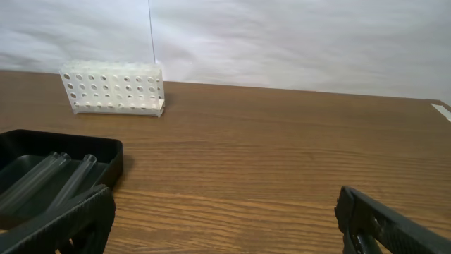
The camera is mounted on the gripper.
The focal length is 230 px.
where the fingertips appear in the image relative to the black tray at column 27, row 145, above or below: Below
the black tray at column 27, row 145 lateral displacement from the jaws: Left: 12 inches
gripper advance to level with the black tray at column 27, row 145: 7 inches
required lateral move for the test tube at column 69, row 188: Left
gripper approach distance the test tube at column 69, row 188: 5 inches
